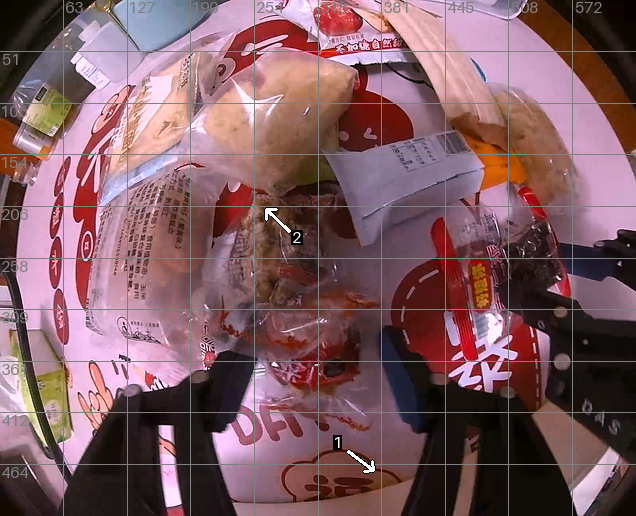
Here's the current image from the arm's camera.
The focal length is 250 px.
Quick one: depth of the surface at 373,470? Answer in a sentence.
The range from the camera to the surface at 373,470 is 11.6 centimeters.

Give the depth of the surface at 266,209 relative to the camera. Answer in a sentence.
The surface at 266,209 sits 10.7 centimeters from the camera.

